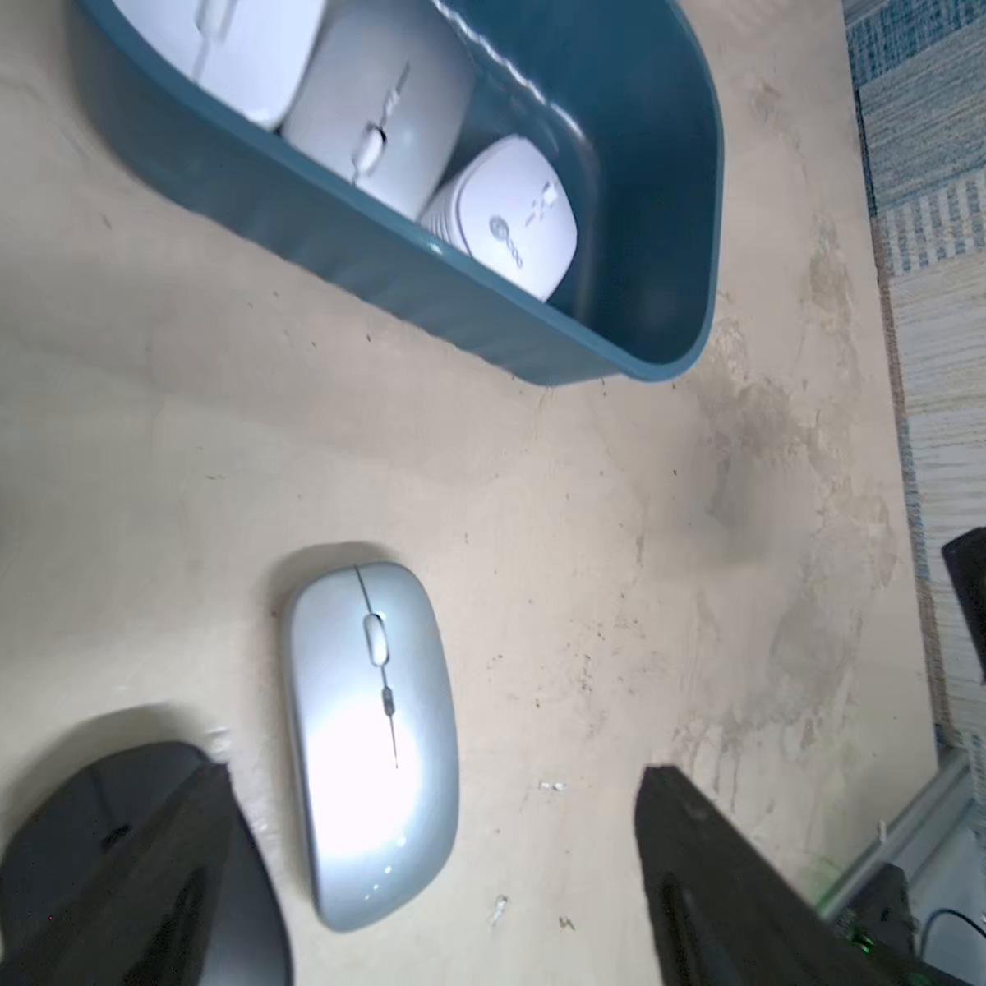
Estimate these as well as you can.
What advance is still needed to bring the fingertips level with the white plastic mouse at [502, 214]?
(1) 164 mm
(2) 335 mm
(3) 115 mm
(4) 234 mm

1

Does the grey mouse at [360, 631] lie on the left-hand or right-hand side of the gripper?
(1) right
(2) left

2

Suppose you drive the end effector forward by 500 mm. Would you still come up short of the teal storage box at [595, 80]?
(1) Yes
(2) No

2

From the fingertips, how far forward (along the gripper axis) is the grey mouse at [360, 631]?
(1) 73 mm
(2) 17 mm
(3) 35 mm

1

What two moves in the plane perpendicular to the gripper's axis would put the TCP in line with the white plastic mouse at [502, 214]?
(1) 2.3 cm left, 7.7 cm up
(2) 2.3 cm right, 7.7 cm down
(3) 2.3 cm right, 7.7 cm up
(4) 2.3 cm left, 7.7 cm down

3

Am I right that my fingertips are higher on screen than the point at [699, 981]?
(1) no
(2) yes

2

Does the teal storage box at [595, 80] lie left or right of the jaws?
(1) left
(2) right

2

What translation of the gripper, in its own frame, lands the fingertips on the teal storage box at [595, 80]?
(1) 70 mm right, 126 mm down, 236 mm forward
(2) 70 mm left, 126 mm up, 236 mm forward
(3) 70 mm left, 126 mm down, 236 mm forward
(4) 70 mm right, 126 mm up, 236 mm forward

4

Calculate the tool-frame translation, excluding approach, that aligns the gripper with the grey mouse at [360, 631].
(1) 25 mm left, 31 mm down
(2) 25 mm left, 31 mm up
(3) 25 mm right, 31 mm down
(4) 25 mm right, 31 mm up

1

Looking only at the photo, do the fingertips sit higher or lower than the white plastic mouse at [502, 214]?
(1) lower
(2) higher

1

